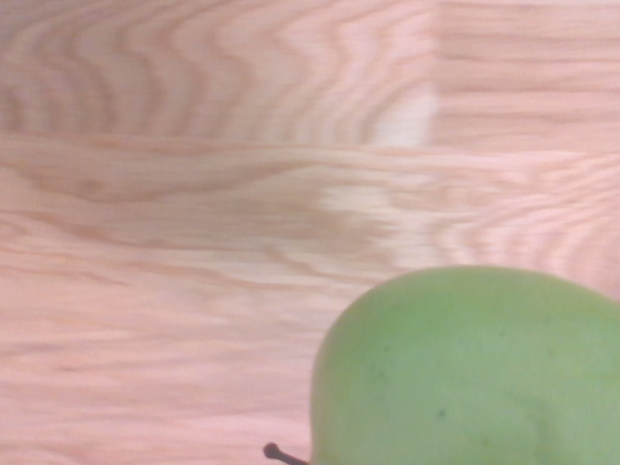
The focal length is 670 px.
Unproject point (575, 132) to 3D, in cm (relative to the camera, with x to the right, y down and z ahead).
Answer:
(8.9, -3.4, 22.7)

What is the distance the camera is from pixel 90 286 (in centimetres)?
22.3

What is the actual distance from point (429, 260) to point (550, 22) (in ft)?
0.30

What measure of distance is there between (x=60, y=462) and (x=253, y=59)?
0.479 feet

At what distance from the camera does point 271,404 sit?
22.1 cm

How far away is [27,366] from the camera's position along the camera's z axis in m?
0.22

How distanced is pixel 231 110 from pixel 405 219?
69mm

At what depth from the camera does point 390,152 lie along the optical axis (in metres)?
0.23

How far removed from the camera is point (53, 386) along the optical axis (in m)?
0.22

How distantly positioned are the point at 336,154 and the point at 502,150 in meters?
0.06

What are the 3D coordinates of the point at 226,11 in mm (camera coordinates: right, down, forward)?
(-28, -74, 226)

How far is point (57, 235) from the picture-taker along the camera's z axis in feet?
0.73

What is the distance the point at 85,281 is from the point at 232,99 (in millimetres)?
77

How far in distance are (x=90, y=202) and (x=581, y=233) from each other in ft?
0.54

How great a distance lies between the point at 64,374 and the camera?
0.22 meters

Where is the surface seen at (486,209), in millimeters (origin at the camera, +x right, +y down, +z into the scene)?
(59, -8, 225)

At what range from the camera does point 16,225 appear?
0.732ft

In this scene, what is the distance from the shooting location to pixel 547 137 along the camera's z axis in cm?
22.7
